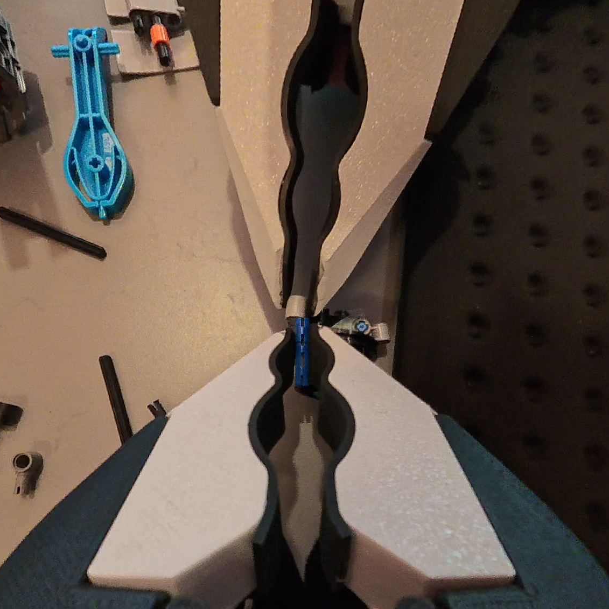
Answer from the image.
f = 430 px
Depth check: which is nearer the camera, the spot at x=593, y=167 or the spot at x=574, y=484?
the spot at x=574, y=484
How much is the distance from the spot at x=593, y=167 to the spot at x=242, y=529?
about 21.1 centimetres
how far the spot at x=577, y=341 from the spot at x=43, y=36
about 27.3 centimetres
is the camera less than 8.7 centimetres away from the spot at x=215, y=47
no
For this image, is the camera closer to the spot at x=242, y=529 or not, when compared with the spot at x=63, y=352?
yes
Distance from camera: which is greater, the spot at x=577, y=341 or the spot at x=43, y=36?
the spot at x=43, y=36
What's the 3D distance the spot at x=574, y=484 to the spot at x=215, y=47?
about 18.2 centimetres
